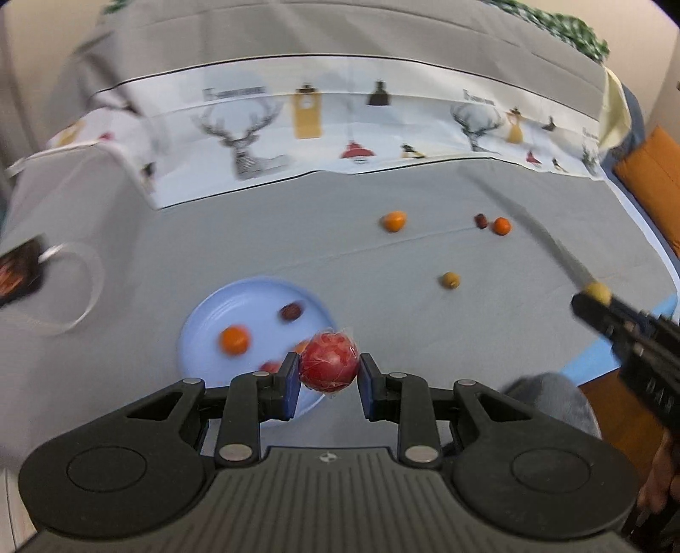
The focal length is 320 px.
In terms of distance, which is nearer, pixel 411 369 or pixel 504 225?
pixel 411 369

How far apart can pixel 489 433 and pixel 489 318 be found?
44.3 cm

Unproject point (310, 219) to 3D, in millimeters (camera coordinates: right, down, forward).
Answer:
(-36, -111, 541)

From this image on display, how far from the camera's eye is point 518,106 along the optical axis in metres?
0.692

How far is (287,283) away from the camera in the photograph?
42.5 cm

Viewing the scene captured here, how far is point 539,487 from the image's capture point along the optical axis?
0.136 ft

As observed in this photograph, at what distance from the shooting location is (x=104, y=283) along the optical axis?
316 mm

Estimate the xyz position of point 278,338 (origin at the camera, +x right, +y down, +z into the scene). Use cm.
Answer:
(-6.8, 7.1, 39.7)

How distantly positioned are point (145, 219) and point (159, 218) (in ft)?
0.106

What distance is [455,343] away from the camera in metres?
0.421

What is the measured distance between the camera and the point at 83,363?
24.3 cm

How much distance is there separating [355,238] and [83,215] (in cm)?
42.4

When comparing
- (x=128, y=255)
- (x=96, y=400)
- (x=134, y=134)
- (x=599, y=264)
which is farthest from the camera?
(x=599, y=264)

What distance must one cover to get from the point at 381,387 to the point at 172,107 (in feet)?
2.144

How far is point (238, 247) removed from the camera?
0.489 m

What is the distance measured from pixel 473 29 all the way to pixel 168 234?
83.7cm

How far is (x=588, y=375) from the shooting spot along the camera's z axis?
1.299ft

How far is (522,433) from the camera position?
2.37 inches

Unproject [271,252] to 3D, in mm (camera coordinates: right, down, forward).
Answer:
(-94, -50, 490)

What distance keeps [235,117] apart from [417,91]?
0.424 m

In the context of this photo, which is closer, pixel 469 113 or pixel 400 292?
pixel 400 292

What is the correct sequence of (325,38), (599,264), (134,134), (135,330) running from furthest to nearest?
(599,264)
(325,38)
(134,134)
(135,330)
